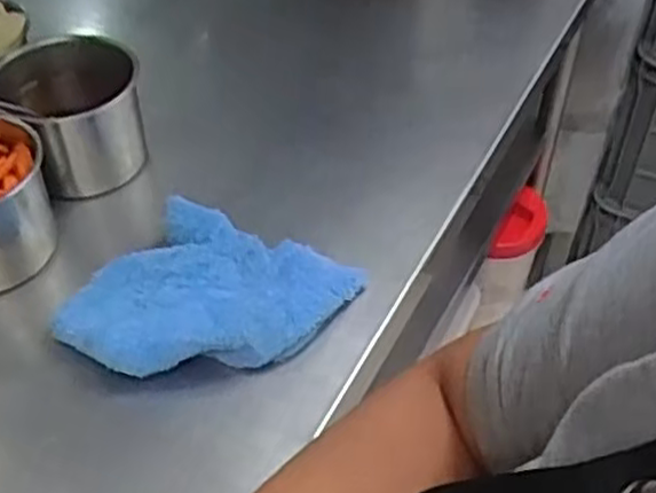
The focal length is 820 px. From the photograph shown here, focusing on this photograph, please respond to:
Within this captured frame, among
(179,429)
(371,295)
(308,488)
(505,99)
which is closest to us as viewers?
(308,488)

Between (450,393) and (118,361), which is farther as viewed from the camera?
(118,361)

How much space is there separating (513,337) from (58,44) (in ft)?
1.528

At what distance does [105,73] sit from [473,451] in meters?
0.466

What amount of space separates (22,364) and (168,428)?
0.191 meters

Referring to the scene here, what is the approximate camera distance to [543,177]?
1432 mm

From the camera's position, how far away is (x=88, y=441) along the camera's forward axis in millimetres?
528

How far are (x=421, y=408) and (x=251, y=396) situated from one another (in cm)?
22.0

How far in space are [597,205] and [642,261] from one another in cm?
127.4

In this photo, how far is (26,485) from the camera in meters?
0.538

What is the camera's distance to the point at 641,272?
252 millimetres

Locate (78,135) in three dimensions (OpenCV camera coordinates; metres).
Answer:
(-0.190, -0.084, 0.627)

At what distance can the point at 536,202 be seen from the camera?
1.312 m

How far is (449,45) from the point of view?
85.0 cm

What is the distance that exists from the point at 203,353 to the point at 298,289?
79 millimetres

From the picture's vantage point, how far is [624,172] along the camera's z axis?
4.822 feet

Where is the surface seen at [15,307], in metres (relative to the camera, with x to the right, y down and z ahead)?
(-0.238, 0.047, 0.618)

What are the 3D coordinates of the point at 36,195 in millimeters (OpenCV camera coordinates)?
(-207, -36, 581)

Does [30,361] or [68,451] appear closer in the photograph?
[68,451]

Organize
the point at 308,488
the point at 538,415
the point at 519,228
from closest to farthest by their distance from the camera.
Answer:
1. the point at 538,415
2. the point at 308,488
3. the point at 519,228

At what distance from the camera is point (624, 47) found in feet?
4.421

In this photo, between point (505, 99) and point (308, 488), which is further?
point (505, 99)

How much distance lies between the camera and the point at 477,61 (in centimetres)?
88.8
